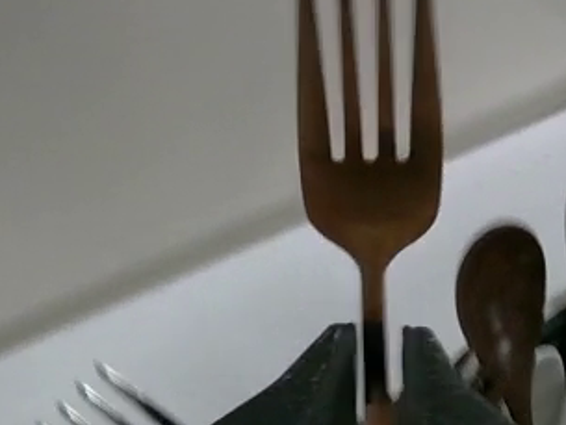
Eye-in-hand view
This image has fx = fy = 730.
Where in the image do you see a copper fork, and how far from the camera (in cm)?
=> (370, 169), 15 cm
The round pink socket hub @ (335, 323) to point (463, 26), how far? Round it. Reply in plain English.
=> No round pink socket hub in view, so I can't say.
